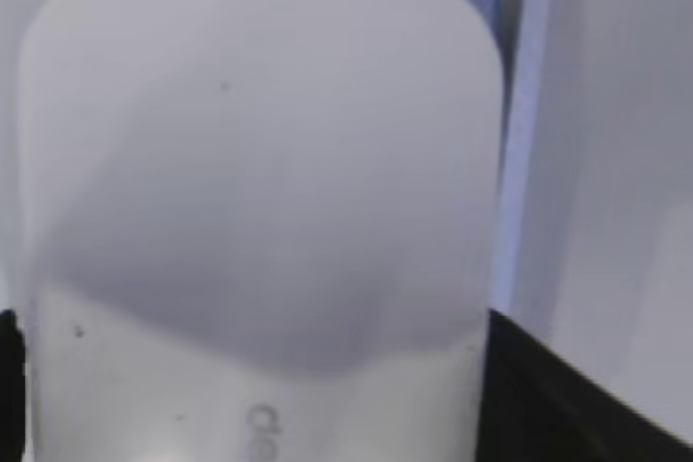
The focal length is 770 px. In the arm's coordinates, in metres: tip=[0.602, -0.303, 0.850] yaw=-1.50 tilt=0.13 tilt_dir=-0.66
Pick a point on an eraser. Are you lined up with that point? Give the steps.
Eraser: at (255, 209)
Spot straight below the gripper: (235, 357)
Gap right in the image ≈ 0.001 m
Gap up in the image ≈ 0.028 m
Image right, in the arm's axes = (cos(yaw), sin(yaw)) = (cos(-1.50), sin(-1.50)) = (0.071, -0.997)
Image up, in the arm's axes = (-sin(yaw), cos(yaw)) = (0.997, 0.071)
Move = gap right · image right + gap up · image up = 0.001 · (0.071, -0.997) + 0.028 · (0.997, 0.071) = (0.028, 0.001) m
Goal = tip + move = (0.602, -0.303) + (0.028, 0.001) = (0.630, -0.302) m
Distance to move = √(0.028² + 0.001²) = 0.028 m
Lined up (within 0.02 m)? 0.028 ≥ 0.02, so no
